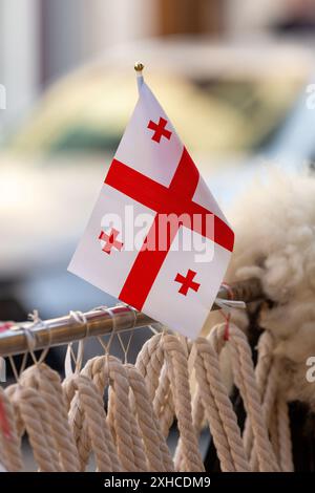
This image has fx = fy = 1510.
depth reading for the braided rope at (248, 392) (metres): 1.61
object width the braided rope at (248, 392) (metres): 0.02
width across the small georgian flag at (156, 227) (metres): 0.14
